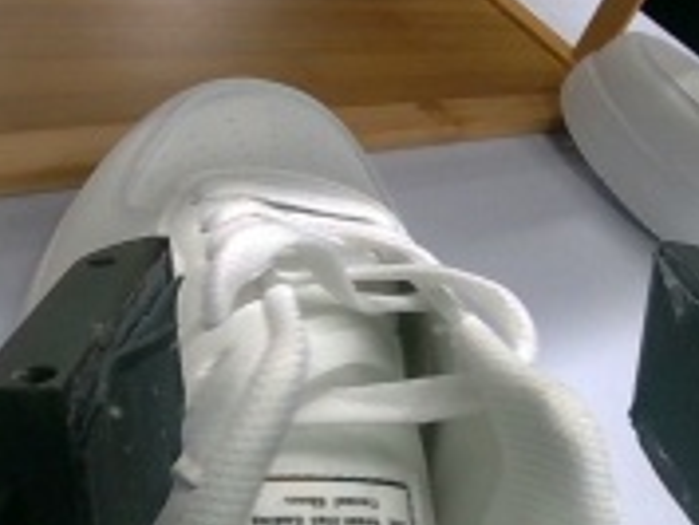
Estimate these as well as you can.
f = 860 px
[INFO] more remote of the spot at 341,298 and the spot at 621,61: spot at 621,61
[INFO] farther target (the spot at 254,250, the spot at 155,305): spot at 254,250
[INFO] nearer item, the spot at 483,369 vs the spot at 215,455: spot at 215,455
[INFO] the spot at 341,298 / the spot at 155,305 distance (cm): 7
